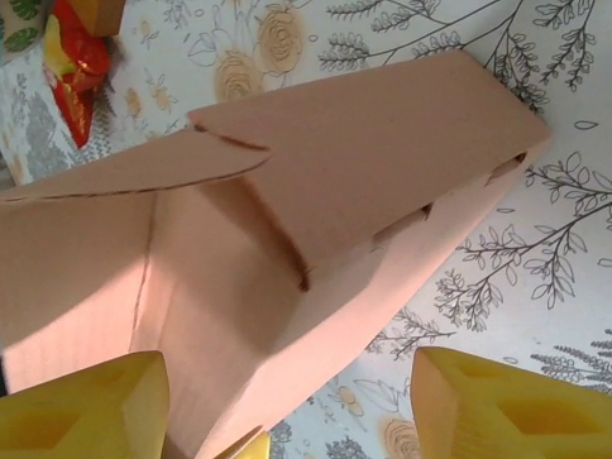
Centering the claw on the salmon-pink corrugated cardboard box @ (248,244) means moving it 0.8 cm left and 2.2 cm up.
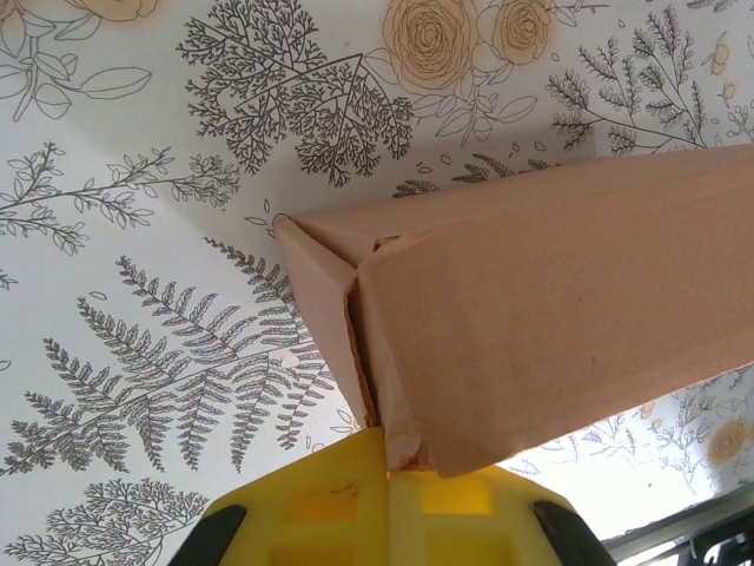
Centering the claw on the cardboard @ (485,318) means moving it 1.7 cm right and 3.0 cm up.
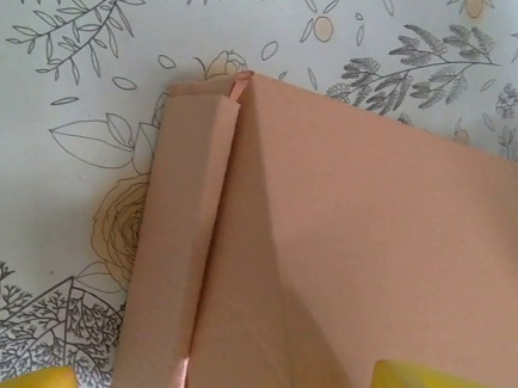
Centering the claw on the cardboard @ (368,240) means moving it 3.7 cm right and 1.4 cm up.
